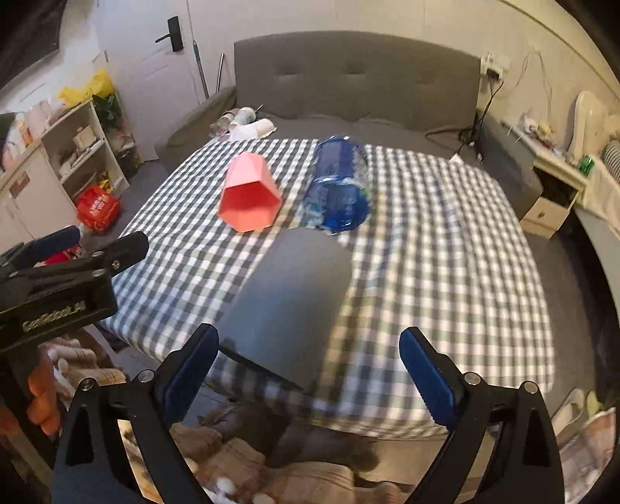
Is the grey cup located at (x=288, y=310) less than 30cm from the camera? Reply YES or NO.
YES

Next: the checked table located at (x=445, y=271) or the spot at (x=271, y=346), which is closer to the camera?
In this photo, of the checked table located at (x=445, y=271) and the spot at (x=271, y=346), the one closer to the camera is the spot at (x=271, y=346).

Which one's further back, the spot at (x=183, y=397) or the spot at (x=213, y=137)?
As for the spot at (x=183, y=397) and the spot at (x=213, y=137), the farther away is the spot at (x=213, y=137).

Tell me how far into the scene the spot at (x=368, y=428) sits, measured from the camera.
Measured from the camera, the spot at (x=368, y=428) is 14.9cm away.

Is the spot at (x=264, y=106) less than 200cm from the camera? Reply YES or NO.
YES

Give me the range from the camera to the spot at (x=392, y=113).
Seen from the camera, the spot at (x=392, y=113) lies at a depth of 87.0cm.

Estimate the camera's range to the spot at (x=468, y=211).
Measured from the camera, the spot at (x=468, y=211) is 26.8cm away.

